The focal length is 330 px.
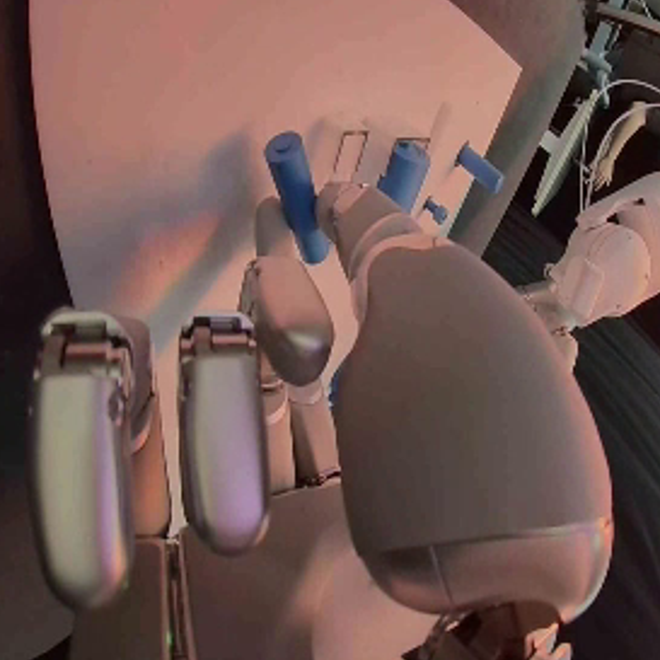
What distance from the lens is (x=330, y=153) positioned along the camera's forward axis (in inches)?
5.88

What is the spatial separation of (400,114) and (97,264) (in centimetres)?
17.1

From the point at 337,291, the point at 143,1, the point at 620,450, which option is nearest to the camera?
the point at 143,1

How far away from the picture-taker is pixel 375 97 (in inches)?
6.04

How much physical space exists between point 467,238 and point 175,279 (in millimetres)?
492

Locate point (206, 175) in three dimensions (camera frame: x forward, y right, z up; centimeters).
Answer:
(11.5, -4.8, 4.7)

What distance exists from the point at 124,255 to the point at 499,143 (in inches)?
16.62

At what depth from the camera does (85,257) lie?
0.313ft

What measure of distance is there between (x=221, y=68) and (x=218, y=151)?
0.085 ft

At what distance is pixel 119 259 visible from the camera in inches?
4.20

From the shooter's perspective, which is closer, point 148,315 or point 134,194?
point 134,194

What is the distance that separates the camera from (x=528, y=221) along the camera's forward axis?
2.070 meters

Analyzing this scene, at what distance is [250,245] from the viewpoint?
0.154m

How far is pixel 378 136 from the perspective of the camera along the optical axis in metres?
0.152

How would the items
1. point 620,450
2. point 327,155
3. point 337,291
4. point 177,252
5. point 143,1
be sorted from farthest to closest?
point 620,450 > point 337,291 > point 327,155 > point 177,252 > point 143,1

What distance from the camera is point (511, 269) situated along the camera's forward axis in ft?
6.091

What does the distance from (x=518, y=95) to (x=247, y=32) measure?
36.7cm

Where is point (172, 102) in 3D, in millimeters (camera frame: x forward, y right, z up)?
(89, -53, 59)

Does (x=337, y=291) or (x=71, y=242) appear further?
(x=337, y=291)

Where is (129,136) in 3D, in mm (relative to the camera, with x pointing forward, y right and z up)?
(85, -65, 48)

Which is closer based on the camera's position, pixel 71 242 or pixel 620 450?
pixel 71 242

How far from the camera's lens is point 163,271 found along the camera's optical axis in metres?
0.125
